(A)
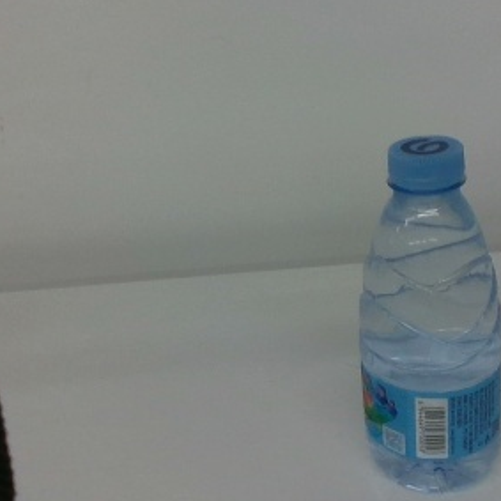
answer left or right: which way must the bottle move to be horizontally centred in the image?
Left
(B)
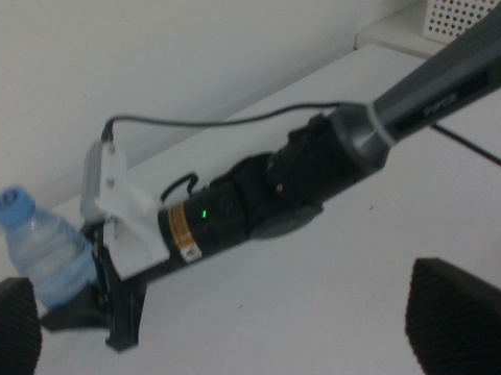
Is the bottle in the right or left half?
Left
